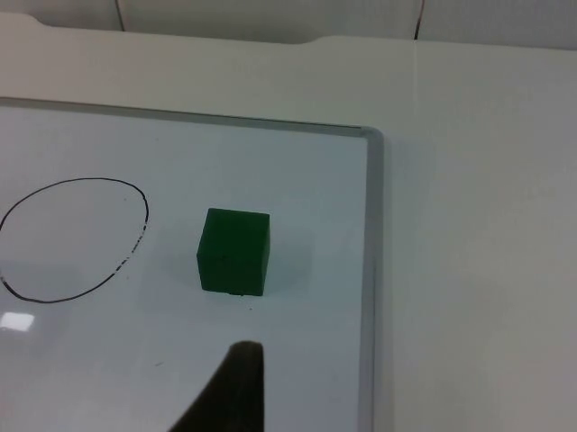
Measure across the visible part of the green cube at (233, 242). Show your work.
Real size ≈ 6.7 cm
Edge pixels: (228, 293), (237, 211)
Size in pixels = sqrt((237 - 228)^2 + (293 - 211)^2) = 82 px
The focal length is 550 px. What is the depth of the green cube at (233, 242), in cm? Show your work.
Distance = focal length * real size / size in pixels = 550 * 6.7 / 82 = 44.9 cm
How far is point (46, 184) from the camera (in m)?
0.525
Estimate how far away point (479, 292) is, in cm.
45.1
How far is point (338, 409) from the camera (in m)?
0.384
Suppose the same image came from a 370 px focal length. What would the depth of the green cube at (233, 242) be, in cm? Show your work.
Distance = focal length * real size / size in pixels = 370 * 6.7 / 82 = 30.2 cm
